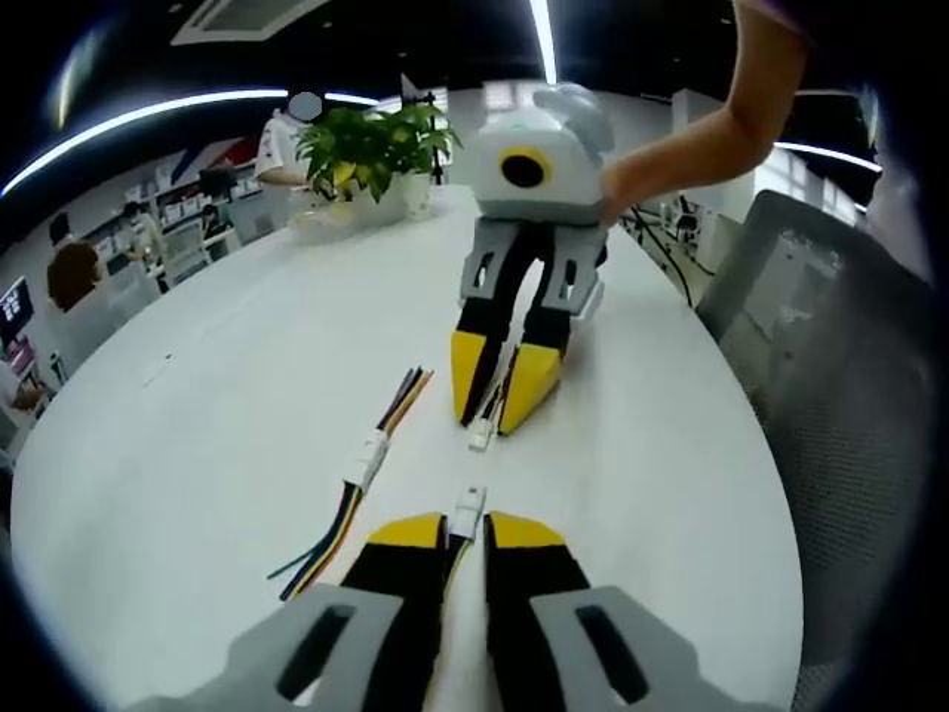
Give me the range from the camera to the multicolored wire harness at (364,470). 139mm from the camera.
